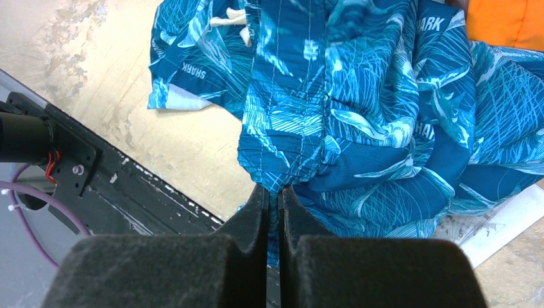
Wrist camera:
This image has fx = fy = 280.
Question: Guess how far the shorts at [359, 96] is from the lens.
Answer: 14.3 cm.

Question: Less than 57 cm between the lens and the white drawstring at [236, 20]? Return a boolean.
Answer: True

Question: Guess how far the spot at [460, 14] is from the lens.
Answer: 16.1 cm.

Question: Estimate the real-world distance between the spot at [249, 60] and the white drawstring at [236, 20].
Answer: 4.0 cm.

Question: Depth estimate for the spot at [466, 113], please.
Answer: 15.6 cm.

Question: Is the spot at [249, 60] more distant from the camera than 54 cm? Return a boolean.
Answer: False

